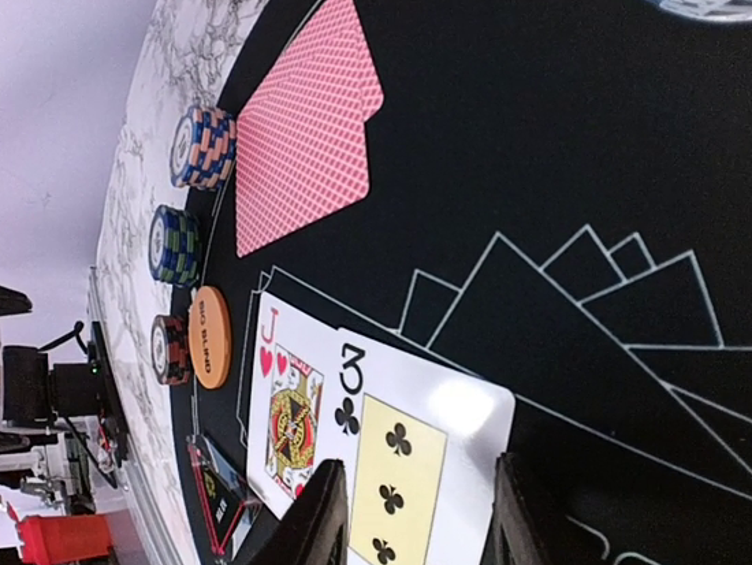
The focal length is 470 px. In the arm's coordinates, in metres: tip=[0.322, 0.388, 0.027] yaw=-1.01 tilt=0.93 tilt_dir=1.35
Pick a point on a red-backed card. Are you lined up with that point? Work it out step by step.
Red-backed card: pixel (301, 153)
Going straight down, the gripper lands at: (461, 464)
Gap right in the image ≈ -0.067 m
Gap up in the image ≈ 0.091 m
Image right, in the arm's axes = (cos(yaw), sin(yaw)) = (cos(-1.01), sin(-1.01)) = (0.532, -0.847)
Image up, in the arm's axes = (-sin(yaw), cos(yaw)) = (0.847, 0.532)
Move = gap right × image right + gap up × image up = -0.067 × (0.532, -0.847) + 0.091 × (0.847, 0.532) = (0.041, 0.105) m
Goal = tip + move = (0.322, 0.388) + (0.041, 0.105) = (0.363, 0.493) m
Distance to move = √(0.041² + 0.105²) = 0.113 m
Lined up (within 0.02 m)? 0.113 ≥ 0.02, so no
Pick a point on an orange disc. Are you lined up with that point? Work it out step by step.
Orange disc: pixel (207, 319)
Going straight down, the gripper lands at: (461, 464)
Gap right in the image ≈ -0.146 m
Gap up in the image ≈ 0.033 m
Image right, in the arm's axes = (cos(yaw), sin(yaw)) = (cos(-1.01), sin(-1.01)) = (0.532, -0.847)
Image up, in the arm's axes = (-sin(yaw), cos(yaw)) = (0.847, 0.532)
Move = gap right × image right + gap up × image up = -0.146 × (0.532, -0.847) + 0.033 × (0.847, 0.532) = (-0.050, 0.141) m
Goal = tip + move = (0.322, 0.388) + (-0.050, 0.141) = (0.272, 0.529) m
Distance to move = √((-0.050)² + 0.141²) = 0.150 m
Lined up (within 0.02 m)? 0.150 ≥ 0.02, so no
